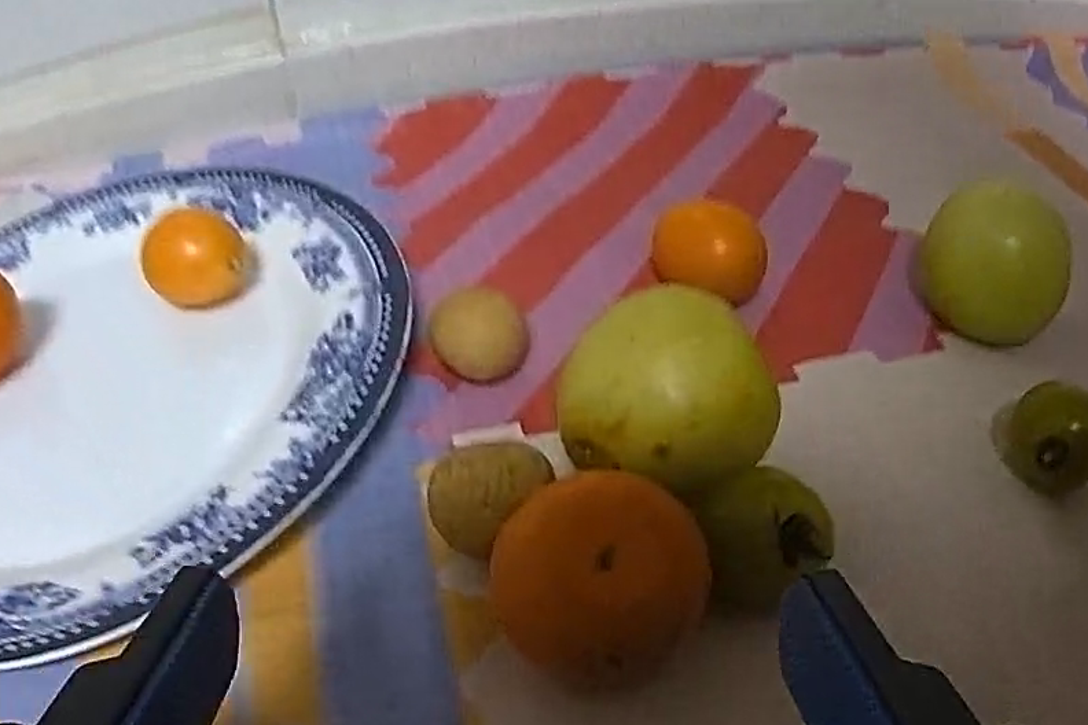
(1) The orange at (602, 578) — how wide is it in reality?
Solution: The orange at (602, 578): about 38 mm.
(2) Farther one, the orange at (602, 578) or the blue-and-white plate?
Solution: the blue-and-white plate
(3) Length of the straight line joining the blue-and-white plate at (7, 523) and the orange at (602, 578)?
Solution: Straight line: 162 mm.
